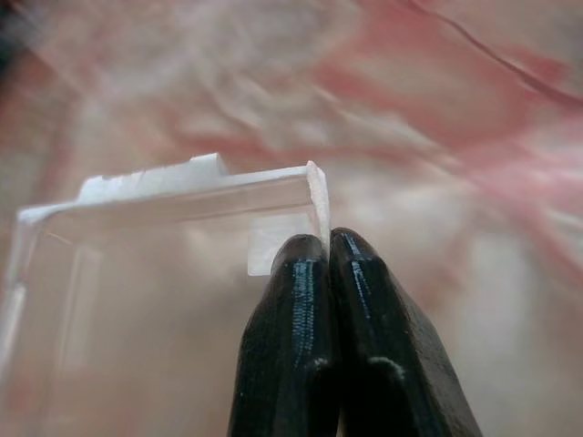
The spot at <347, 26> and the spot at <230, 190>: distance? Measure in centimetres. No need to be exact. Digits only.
13

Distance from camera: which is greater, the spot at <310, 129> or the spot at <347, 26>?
spot at <347, 26>

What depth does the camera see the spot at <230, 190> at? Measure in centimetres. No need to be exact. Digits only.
15

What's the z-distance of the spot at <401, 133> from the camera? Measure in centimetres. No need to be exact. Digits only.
15

